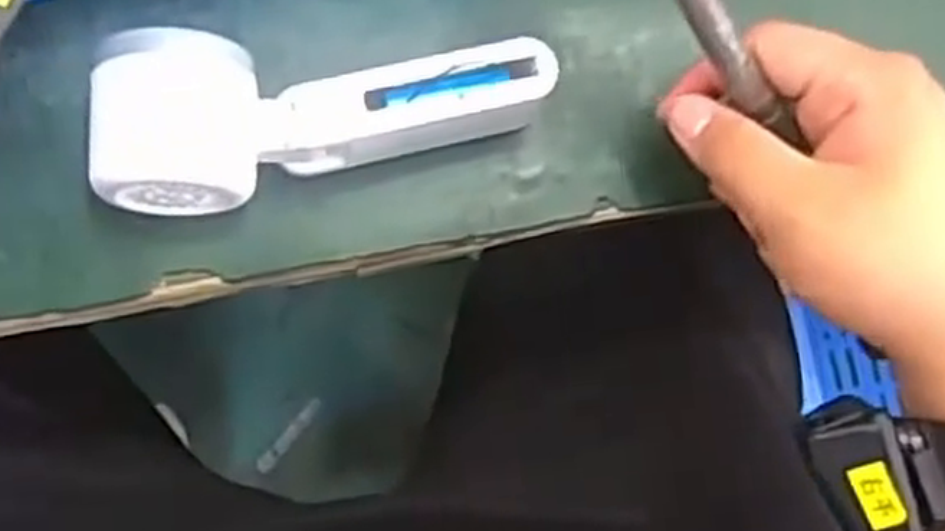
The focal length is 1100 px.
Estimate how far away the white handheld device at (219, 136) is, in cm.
41.3
